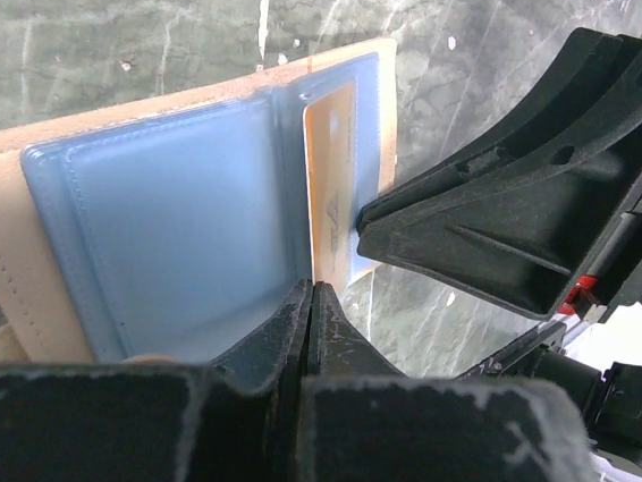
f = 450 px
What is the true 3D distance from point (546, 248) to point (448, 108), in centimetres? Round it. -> 10
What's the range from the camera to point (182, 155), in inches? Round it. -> 5
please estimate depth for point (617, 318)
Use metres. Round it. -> 0.65
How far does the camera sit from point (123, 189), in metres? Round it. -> 0.12
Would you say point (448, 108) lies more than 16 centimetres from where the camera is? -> yes
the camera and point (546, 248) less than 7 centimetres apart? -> no
